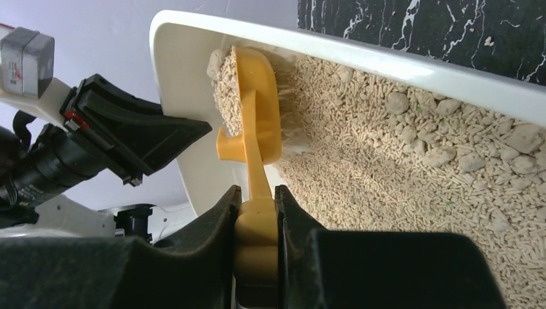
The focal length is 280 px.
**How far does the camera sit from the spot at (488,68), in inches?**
8 in.

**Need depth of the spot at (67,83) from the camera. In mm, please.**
613 mm.

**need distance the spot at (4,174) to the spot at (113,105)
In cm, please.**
13 cm.

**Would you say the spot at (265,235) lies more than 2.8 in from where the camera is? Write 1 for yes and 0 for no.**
1

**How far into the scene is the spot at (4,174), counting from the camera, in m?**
0.26 m.

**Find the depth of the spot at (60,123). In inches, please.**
9 in.

